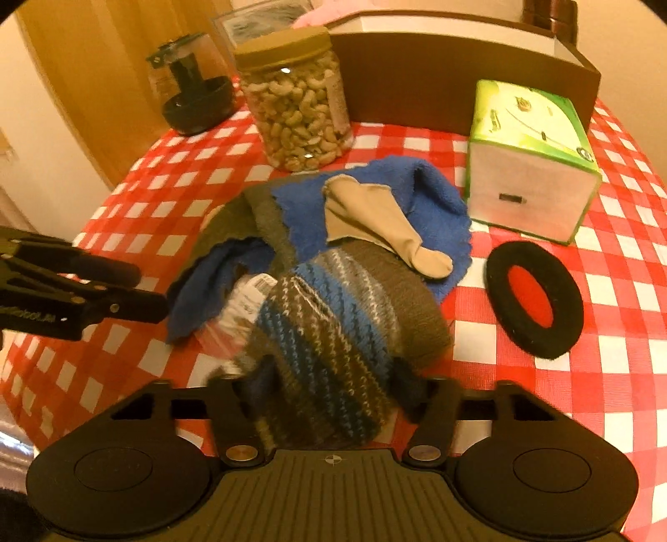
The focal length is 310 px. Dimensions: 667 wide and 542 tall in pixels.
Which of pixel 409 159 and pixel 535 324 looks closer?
pixel 535 324

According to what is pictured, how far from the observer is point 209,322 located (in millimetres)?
216

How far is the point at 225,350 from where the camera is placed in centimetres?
20.2

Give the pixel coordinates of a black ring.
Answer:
(533, 295)

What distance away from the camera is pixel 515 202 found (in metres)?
0.195

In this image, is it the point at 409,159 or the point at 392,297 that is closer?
the point at 392,297

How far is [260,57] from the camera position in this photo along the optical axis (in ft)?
0.684

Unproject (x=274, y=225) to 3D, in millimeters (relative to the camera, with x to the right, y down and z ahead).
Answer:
(-38, -43, 212)

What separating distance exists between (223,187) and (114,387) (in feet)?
0.770

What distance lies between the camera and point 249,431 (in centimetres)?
6.5

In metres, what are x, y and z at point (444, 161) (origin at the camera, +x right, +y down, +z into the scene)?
(0.113, -0.126, 0.278)

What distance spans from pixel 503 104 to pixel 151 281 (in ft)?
1.105

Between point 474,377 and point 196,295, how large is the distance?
19.1 centimetres

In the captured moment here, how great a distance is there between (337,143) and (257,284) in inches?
7.53

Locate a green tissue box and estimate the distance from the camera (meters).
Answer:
[530,175], 0.170 meters

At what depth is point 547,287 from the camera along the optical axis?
17.5 centimetres

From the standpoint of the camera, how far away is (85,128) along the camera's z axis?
31.7 centimetres

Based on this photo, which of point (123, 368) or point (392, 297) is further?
point (123, 368)

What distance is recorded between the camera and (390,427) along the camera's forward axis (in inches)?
6.18
